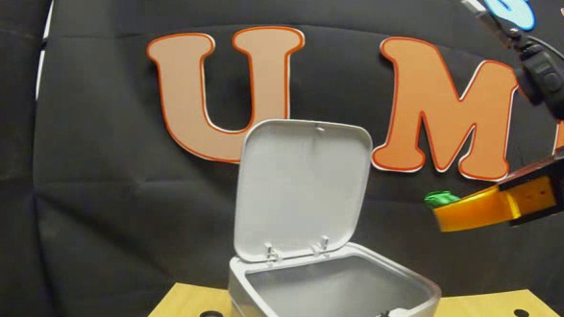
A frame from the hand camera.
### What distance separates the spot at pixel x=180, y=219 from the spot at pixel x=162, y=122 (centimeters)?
27.3

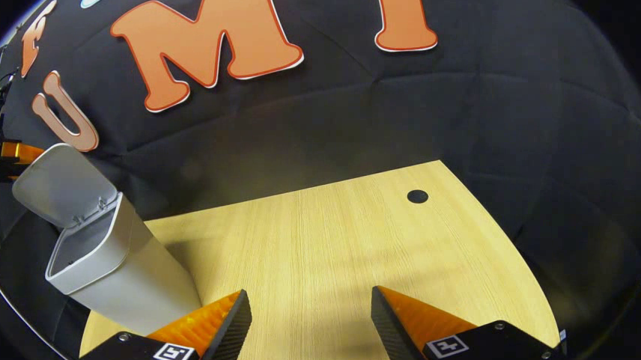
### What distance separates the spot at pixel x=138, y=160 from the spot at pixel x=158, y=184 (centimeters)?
10.7

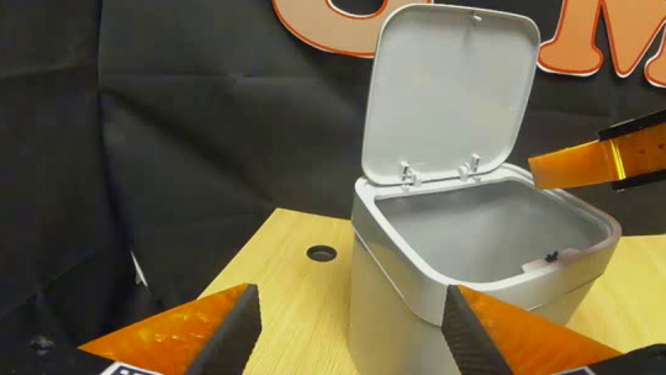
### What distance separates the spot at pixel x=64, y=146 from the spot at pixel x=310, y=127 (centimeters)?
47.4

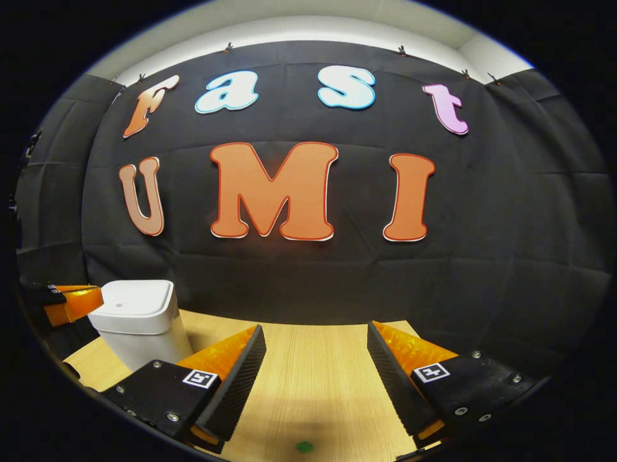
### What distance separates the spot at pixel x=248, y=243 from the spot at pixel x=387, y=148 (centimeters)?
50.0

